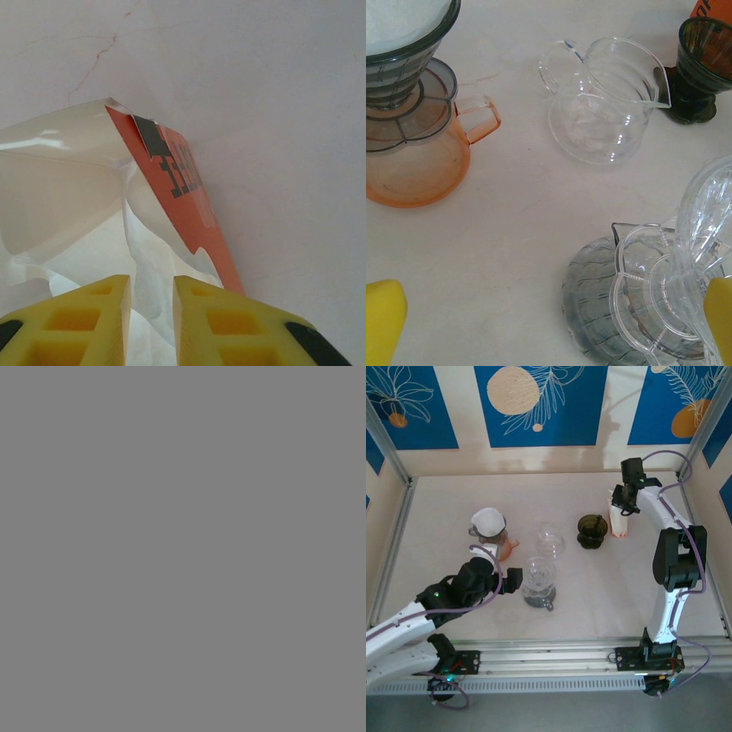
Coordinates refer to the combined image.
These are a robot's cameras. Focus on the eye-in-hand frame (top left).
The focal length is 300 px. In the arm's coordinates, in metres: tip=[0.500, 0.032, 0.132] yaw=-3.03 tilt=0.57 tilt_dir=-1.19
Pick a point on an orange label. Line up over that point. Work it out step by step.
Orange label: pixel (184, 194)
Going straight down, the gripper lands at: (179, 245)
Error right in the image ≈ 0.009 m
Error up in the image ≈ 0.031 m
Image right, in the arm's axes = (cos(yaw), sin(yaw)) = (cos(-3.03), sin(-3.03)) = (-0.994, -0.111)
Image up, in the arm's axes = (-sin(yaw), cos(yaw)) = (0.111, -0.994)
Move = error right · image right + error up · image up = 0.009 · (-0.994, -0.111) + 0.031 · (0.111, -0.994) = (-0.006, -0.032) m
Target = tip + move = (0.500, 0.032) + (-0.006, -0.032) = (0.494, 0.000) m
Distance to move = √((-0.006)² + (-0.032)²) = 0.033 m
Lined up before the move (within 0.02 m)? 0.033 ≥ 0.02, so no
